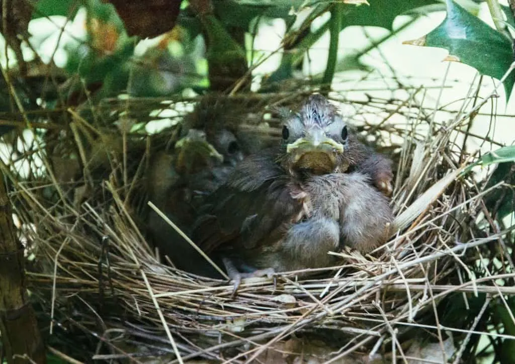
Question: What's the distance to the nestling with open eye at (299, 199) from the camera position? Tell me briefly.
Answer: It's roughly 21.2 cm from the lens.

